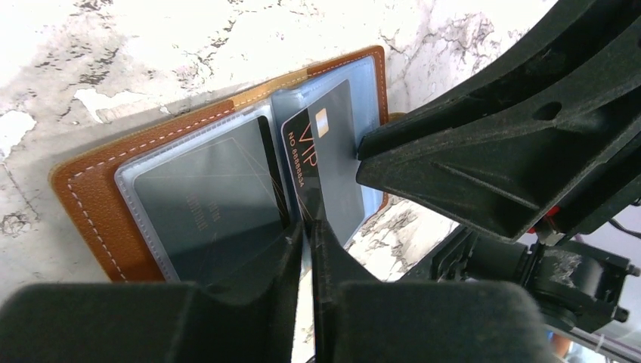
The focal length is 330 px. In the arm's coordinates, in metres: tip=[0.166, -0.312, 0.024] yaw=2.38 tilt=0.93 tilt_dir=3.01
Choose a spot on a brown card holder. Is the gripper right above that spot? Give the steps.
Brown card holder: at (81, 178)
Where the gripper would land: (307, 226)
Gap right in the image ≈ -0.077 m
Gap up in the image ≈ 0.043 m
Image right, in the arm's axes = (cos(yaw), sin(yaw)) = (cos(2.38), sin(2.38)) = (-0.724, 0.690)
Image up, in the arm's axes = (-sin(yaw), cos(yaw)) = (-0.690, -0.724)
Move = gap right · image right + gap up · image up = -0.077 · (-0.724, 0.690) + 0.043 · (-0.690, -0.724) = (0.026, -0.084) m
Target = tip + move = (0.166, -0.312) + (0.026, -0.084) = (0.192, -0.396) m
Length of the move = √(0.026² + (-0.084)²) = 0.088 m
Lined up (within 0.02 m)? 0.088 ≥ 0.02, so no
